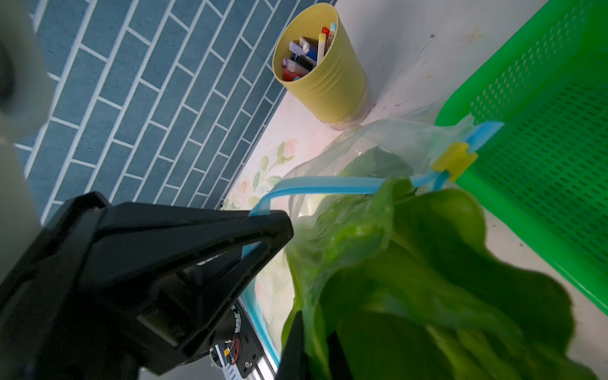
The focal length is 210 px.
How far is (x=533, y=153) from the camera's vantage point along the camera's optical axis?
0.262 metres

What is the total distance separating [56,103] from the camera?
1.173 ft

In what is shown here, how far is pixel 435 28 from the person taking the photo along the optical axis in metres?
0.369

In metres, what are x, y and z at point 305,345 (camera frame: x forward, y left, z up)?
(0.072, 0.000, -0.047)

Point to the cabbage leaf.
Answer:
(428,296)

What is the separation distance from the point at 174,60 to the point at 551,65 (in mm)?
585

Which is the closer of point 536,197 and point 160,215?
point 160,215

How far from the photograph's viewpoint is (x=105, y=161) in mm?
440

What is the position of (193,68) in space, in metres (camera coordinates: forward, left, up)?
(0.455, 0.241, 0.255)

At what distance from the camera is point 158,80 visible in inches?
16.82

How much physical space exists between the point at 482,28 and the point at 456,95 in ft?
0.640

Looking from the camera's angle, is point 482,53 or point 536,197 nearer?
point 536,197

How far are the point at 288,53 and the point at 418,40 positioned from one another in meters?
0.234

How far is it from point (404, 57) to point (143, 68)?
487 mm

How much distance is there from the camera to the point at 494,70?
0.224m

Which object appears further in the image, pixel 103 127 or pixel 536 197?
pixel 103 127

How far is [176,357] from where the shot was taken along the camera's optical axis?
0.300ft

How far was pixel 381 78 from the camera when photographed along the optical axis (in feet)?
1.329
